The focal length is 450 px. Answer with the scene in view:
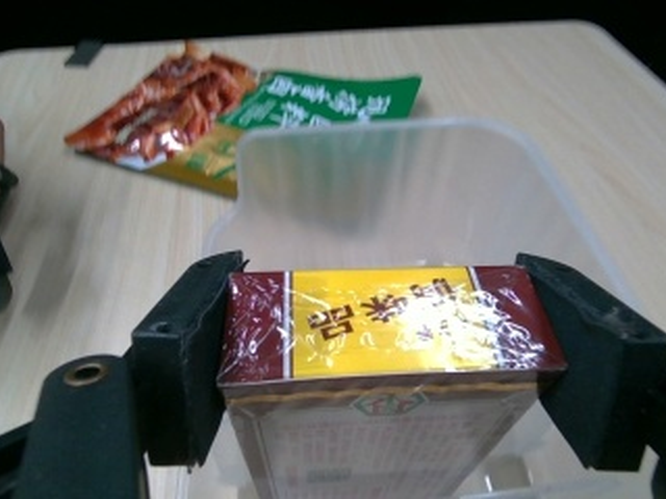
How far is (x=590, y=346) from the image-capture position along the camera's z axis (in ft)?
0.234

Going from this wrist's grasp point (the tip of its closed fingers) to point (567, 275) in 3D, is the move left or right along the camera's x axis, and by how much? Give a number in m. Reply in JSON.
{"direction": "right", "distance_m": 0.036}

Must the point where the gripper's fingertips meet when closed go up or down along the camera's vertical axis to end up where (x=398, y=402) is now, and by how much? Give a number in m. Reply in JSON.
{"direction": "down", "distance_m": 0.019}

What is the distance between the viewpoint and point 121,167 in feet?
1.046

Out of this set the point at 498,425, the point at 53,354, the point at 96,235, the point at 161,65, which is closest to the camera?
the point at 498,425

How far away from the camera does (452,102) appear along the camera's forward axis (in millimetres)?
374

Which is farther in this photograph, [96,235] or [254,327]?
[96,235]

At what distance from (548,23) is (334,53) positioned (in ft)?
0.778

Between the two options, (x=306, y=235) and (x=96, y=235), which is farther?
(x=96, y=235)

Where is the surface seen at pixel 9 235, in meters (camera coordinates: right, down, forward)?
(-0.199, -0.008, 0.276)

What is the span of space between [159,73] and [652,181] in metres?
0.394

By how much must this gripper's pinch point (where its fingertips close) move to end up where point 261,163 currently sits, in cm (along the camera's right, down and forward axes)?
(-4.1, -4.5, 9.1)

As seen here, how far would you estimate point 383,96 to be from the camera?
35.4cm

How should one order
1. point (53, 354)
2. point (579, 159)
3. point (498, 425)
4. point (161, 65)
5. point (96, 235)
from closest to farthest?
point (498, 425), point (53, 354), point (96, 235), point (579, 159), point (161, 65)

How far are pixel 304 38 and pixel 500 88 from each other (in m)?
0.194

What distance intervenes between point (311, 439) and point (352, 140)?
0.146 metres

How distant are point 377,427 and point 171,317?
4.2cm

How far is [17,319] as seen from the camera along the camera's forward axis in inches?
9.40

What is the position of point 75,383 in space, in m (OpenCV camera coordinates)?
(-0.034, 0.018, 0.060)

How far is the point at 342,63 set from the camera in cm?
41.4

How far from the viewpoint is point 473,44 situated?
0.443m

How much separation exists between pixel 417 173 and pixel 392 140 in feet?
0.076

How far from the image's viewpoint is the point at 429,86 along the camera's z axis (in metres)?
0.392

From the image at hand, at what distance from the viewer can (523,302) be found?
84 mm

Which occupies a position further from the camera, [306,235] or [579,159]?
[579,159]

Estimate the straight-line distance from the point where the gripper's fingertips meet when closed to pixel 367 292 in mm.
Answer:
31

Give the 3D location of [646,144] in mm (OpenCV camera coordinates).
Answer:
(238, -80, 341)
